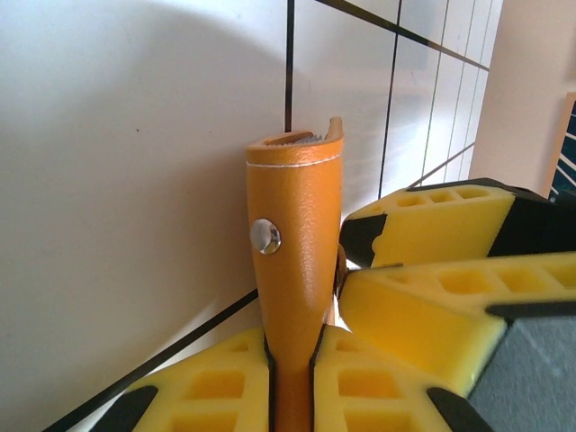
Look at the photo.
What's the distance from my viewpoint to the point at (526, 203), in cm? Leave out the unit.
12.5

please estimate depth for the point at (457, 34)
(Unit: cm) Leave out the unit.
29.5

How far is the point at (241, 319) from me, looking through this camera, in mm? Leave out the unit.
124

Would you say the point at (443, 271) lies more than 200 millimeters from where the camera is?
nope

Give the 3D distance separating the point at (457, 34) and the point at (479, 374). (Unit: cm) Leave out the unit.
30.5

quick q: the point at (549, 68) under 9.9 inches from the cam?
nope

